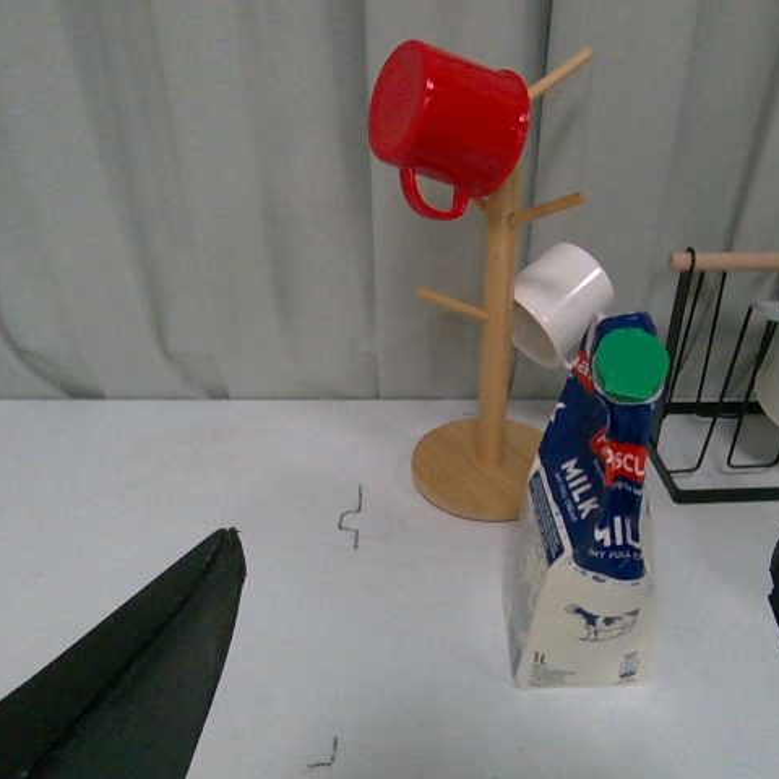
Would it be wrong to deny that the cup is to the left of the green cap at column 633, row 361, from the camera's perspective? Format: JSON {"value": "yes"}
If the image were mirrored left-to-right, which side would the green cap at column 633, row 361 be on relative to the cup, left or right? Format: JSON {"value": "left"}
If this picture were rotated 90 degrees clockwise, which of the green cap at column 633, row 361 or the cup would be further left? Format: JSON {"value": "the green cap"}
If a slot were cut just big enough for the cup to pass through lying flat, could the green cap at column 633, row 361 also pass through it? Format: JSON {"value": "yes"}
